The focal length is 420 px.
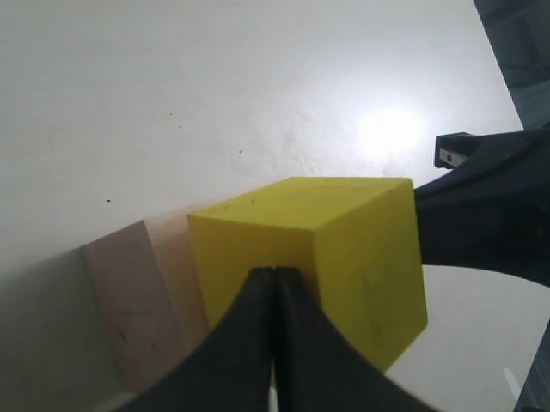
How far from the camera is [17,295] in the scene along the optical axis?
194 millimetres

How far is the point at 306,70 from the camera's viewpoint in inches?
14.80

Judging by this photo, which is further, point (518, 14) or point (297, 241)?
point (518, 14)

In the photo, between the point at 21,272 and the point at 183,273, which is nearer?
the point at 183,273

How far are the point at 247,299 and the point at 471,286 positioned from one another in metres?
0.454

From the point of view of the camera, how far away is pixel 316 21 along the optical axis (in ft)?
1.330

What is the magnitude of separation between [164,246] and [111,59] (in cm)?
14.7

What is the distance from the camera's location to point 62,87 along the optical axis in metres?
0.231

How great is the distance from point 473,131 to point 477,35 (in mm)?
208

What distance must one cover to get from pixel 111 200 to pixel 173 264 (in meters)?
0.092

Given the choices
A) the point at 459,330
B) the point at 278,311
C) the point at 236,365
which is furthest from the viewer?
the point at 459,330

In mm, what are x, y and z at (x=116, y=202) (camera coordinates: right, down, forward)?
(-87, 8, 235)

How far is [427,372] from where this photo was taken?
385 millimetres

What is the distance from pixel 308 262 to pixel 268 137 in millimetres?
220

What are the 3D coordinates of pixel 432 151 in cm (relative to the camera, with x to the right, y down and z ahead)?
(18.6, -4.1, 49.6)

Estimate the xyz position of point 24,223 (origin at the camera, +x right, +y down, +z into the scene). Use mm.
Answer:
(-118, 18, 203)

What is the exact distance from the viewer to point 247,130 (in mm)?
312

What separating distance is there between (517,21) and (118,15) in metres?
2.908

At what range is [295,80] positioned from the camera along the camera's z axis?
0.363m

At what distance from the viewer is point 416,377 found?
0.373m

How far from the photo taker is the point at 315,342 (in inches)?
3.11

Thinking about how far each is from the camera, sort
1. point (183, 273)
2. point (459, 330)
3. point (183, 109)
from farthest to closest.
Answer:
point (459, 330), point (183, 109), point (183, 273)

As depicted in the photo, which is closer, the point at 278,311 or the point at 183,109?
the point at 278,311
